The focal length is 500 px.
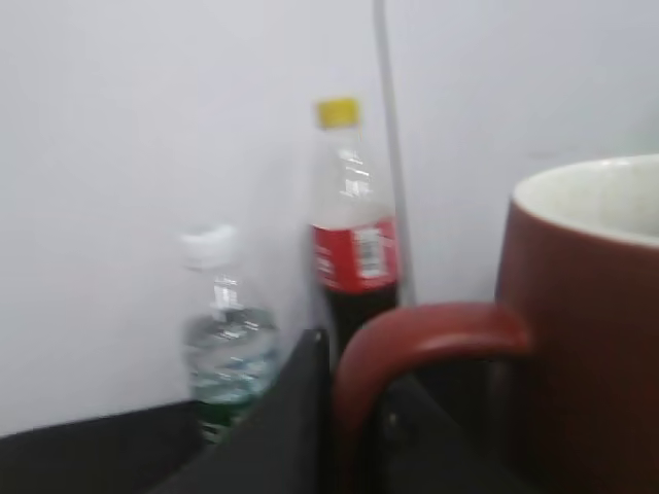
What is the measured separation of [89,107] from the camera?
387 mm

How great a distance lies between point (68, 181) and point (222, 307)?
7.43 inches

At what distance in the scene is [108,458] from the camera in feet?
1.23

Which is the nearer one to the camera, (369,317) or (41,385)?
(369,317)

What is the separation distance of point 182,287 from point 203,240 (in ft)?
0.48

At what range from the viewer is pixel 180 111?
1.302ft

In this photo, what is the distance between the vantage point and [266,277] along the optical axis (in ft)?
1.43

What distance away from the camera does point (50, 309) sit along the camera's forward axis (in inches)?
16.29

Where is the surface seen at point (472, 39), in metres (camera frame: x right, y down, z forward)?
(0.116, -0.156, 0.418)

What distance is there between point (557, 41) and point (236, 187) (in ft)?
0.97

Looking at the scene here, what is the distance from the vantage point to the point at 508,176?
445 mm

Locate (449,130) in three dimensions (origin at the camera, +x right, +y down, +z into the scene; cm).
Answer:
(10.1, -8.4, 43.0)

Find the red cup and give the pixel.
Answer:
(587, 339)

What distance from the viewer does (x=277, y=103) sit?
406mm

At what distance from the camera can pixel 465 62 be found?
421 millimetres

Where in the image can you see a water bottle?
[229, 339]

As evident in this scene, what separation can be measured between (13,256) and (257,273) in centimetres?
19.0

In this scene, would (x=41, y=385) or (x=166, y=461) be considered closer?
(x=166, y=461)
